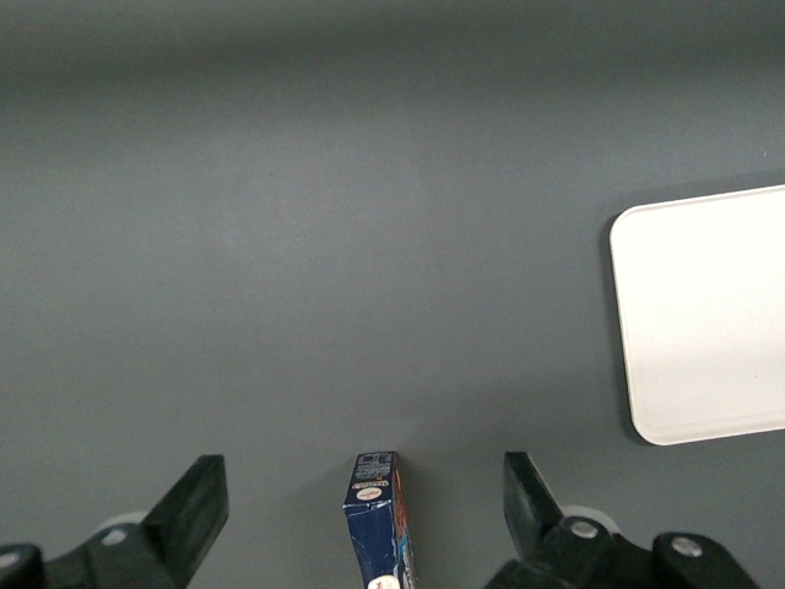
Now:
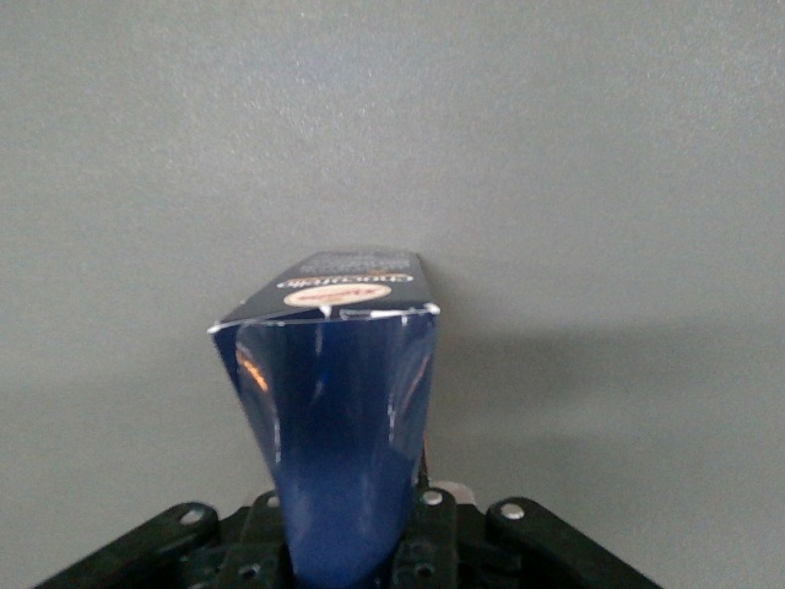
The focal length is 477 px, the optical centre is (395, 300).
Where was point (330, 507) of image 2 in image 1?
moved
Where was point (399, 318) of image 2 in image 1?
moved
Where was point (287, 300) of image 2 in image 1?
moved
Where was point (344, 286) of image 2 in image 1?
moved
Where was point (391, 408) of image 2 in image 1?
moved
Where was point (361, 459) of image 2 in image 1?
moved
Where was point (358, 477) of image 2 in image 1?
moved
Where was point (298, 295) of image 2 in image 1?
moved
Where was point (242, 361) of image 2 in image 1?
moved
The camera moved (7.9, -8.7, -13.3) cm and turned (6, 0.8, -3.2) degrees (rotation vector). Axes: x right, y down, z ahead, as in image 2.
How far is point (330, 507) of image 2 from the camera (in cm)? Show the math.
Same point in image 1: it moved, so can't triangulate
Depth by eye ~ 8.6 cm
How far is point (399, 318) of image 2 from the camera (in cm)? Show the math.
Same point in image 1: it moved, so can't triangulate
Depth by eye ~ 8.4 cm
